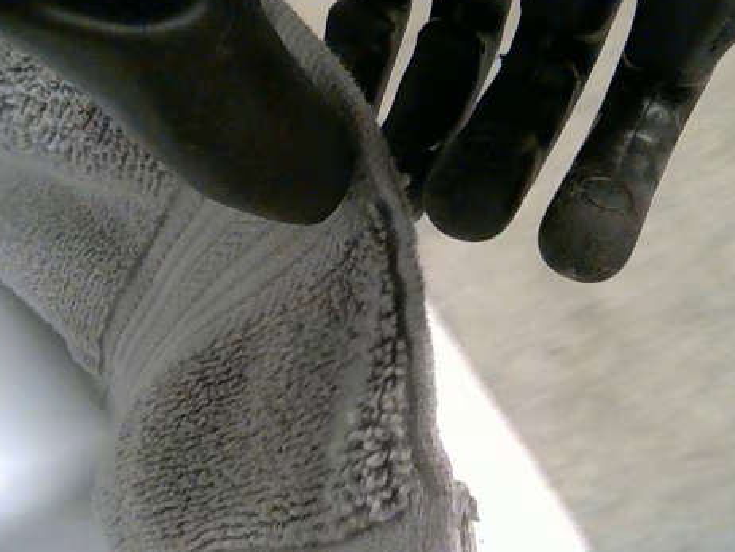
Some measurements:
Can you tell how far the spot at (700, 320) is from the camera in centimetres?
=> 63.5 cm.
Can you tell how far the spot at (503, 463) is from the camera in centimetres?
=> 69.3 cm.
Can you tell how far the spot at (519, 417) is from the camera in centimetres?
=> 74.7 cm.
